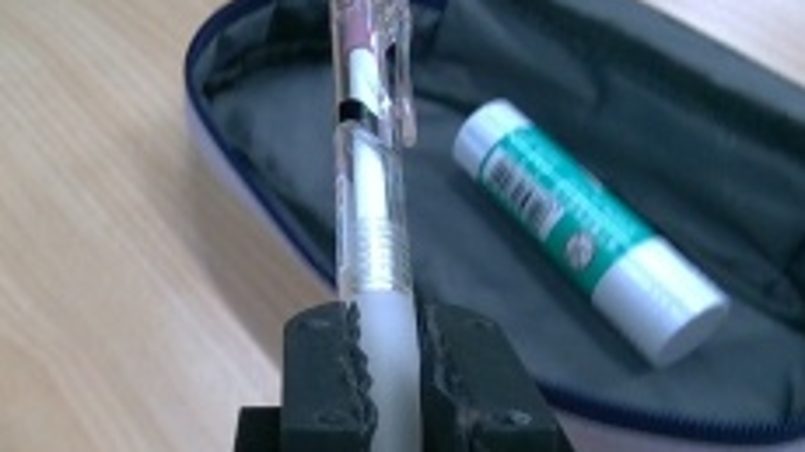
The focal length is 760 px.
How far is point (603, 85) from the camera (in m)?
0.250
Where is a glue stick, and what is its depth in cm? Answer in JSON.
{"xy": [663, 303], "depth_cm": 20.0}
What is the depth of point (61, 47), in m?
0.310
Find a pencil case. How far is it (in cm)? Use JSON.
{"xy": [785, 190], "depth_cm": 21.8}
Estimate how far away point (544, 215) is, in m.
0.225
